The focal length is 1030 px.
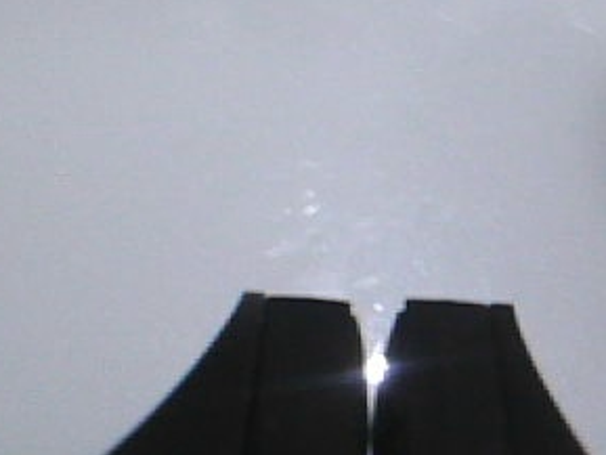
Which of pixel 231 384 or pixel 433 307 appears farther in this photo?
pixel 433 307

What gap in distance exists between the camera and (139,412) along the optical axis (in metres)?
0.472

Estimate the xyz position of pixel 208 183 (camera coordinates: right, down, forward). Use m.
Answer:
(-0.050, -0.024, 0.554)

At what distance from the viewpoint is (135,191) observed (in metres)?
0.557

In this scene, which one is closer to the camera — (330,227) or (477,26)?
(330,227)

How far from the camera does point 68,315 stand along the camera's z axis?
511 mm

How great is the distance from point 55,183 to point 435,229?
208 mm

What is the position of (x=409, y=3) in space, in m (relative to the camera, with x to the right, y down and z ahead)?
(0.067, -0.140, 0.630)

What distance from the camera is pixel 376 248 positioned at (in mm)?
513

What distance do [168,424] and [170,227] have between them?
0.452 metres

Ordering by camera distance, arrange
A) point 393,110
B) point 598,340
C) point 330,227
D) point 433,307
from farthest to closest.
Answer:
point 393,110 → point 330,227 → point 598,340 → point 433,307

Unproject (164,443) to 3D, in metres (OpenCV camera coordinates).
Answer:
(-0.011, 0.018, 0.087)

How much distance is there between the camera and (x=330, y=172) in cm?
54.9

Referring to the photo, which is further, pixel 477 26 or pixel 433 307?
pixel 477 26

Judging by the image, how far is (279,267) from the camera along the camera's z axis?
20.18 inches

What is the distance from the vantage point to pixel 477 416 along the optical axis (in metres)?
0.095

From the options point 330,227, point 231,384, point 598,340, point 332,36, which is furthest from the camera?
point 332,36

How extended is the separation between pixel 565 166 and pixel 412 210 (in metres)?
0.085

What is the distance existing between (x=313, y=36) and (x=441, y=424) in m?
0.544

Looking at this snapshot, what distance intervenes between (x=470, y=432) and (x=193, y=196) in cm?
46.4

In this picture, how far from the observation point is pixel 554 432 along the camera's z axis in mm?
93

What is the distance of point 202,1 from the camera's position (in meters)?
0.655

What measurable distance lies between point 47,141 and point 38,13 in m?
0.119
